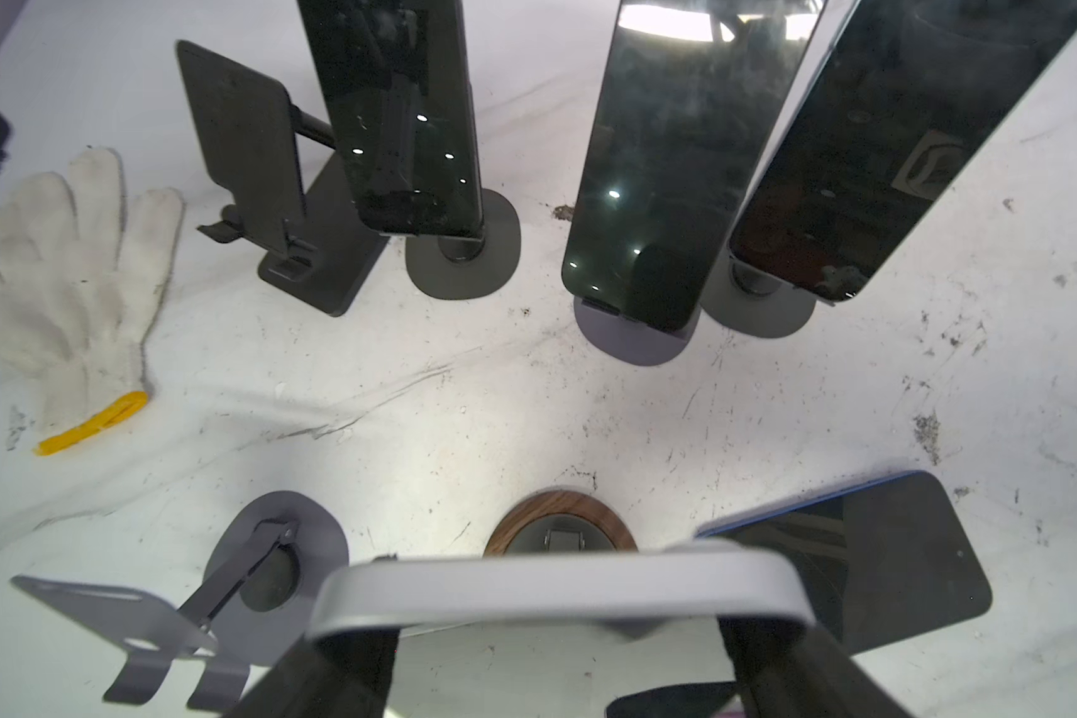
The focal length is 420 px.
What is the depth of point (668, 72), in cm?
16.9
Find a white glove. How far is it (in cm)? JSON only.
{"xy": [64, 310], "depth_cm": 29.1}
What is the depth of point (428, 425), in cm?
26.9
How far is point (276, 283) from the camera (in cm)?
29.3
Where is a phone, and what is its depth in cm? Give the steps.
Pixel: (949, 40)
Edges: (838, 38), (976, 152)
Size in the image = sqrt((976 - 838)^2 + (152 - 38)^2) = 179 px
Actual size ≈ 7.2 cm
Distance = focal length * actual size / size in the image = 420 * 7.2 / 179 = 16.9 cm
